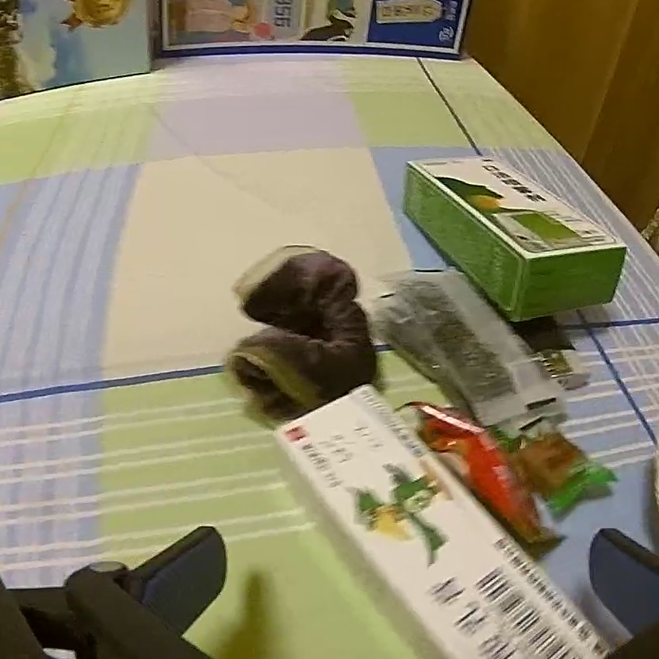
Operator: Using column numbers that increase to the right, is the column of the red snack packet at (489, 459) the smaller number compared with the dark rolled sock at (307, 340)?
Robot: no
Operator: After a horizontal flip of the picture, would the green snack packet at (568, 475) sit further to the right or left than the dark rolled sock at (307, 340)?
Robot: left
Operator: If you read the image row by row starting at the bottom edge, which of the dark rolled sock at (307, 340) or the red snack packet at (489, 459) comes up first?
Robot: the red snack packet
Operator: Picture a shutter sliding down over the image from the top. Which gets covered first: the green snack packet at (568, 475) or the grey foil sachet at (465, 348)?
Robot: the grey foil sachet
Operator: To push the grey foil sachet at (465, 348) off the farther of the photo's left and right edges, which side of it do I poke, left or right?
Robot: right
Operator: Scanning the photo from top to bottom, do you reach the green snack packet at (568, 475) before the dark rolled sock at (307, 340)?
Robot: no
